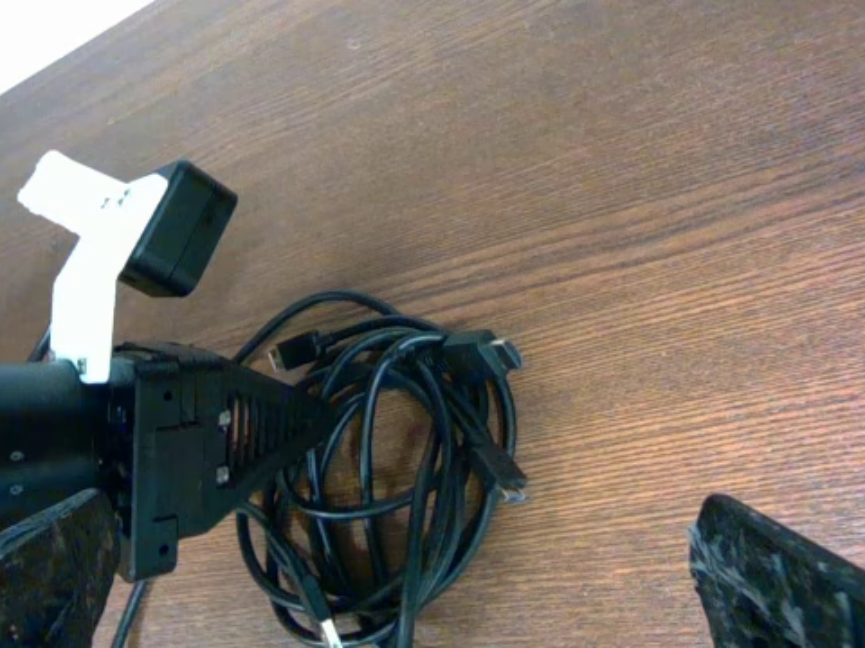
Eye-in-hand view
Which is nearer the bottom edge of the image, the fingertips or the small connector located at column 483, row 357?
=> the fingertips
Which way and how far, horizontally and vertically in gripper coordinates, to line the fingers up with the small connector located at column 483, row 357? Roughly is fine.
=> 3 cm to the right; 4 cm down
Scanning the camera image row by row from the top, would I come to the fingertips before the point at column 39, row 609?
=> yes
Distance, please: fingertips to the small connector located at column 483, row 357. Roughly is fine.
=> about 15 cm
